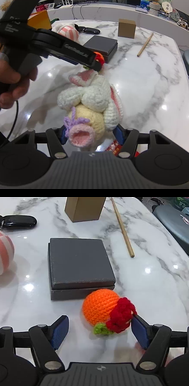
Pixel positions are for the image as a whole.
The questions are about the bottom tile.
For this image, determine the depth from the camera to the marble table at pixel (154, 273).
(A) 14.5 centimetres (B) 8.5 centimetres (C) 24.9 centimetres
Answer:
C
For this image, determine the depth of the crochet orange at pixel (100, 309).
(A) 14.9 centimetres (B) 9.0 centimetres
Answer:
A
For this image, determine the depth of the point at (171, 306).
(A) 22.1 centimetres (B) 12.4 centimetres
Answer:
A
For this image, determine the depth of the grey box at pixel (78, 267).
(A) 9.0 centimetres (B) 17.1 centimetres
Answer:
B
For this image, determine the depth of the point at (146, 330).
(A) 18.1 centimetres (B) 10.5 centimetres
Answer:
B
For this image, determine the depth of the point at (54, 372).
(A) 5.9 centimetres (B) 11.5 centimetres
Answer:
A
